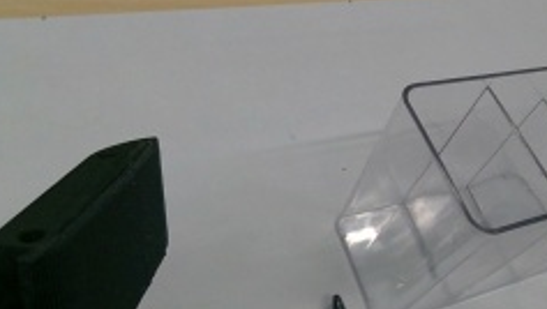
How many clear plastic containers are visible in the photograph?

One

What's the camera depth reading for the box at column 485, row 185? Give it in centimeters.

Approximately 21.6 cm.

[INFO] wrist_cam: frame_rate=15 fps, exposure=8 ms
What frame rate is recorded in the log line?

15 fps

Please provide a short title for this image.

Transparent Container on a White Surface

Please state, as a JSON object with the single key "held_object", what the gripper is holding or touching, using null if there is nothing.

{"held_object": null}

